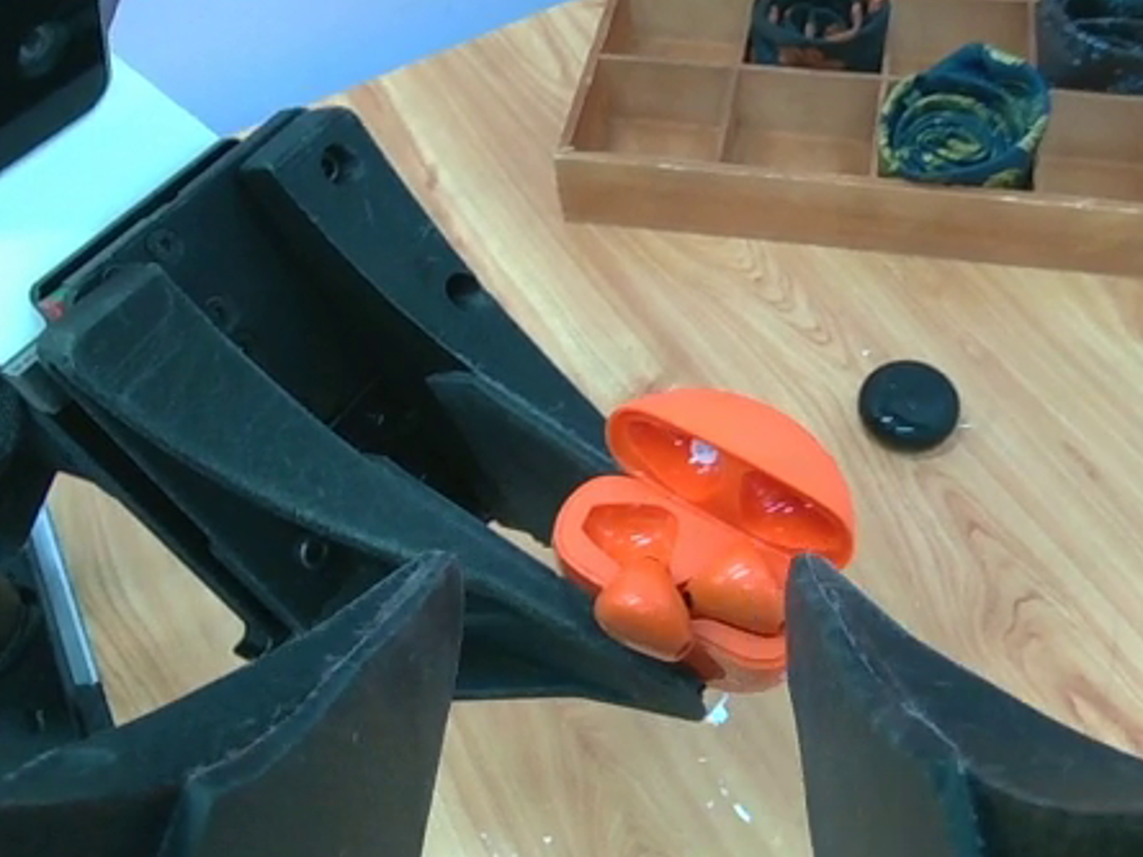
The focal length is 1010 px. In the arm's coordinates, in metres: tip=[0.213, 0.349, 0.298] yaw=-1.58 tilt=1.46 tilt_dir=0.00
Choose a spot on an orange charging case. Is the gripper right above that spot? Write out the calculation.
Orange charging case: at (680, 544)
Going straight down, the gripper lands at: (628, 635)
Error right in the image ≈ 0.009 m
Error up in the image ≈ 0.015 m
Image right, in the arm's axes = (cos(yaw), sin(yaw)) = (cos(-1.58), sin(-1.58)) = (-0.009, -1.000)
Image up, in the arm's axes = (-sin(yaw), cos(yaw)) = (1.000, -0.009)
Move = error right × image right + error up × image up = 0.009 × (-0.009, -1.000) + 0.015 × (1.000, -0.009) = (0.015, -0.009) m
New position = tip + move = (0.213, 0.349) + (0.015, -0.009) = (0.228, 0.340) m
Length of the move = √(0.015² + (-0.009)²) = 0.017 m
Lined up (within 0.02 m)? 0.017 < 0.02, so yes
